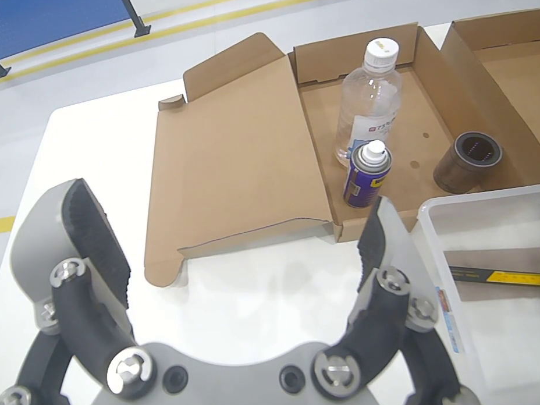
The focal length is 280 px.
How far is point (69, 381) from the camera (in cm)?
34.7
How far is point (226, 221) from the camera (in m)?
0.378
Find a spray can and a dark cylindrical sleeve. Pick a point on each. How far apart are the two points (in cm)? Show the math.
Spray can: pixel (366, 178), depth ≈ 31.6 cm
Dark cylindrical sleeve: pixel (466, 164), depth ≈ 31.1 cm
Difference in the image plane ≈ 11.8 cm
Depth difference = 31.6 - 31.1 = 0.5 cm
Total distance = sqrt(difference in the image plane^2 + depth difference^2) = sqrt(11.8^2 + 0.5^2) = 11.8 cm
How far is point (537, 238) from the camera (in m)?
0.313
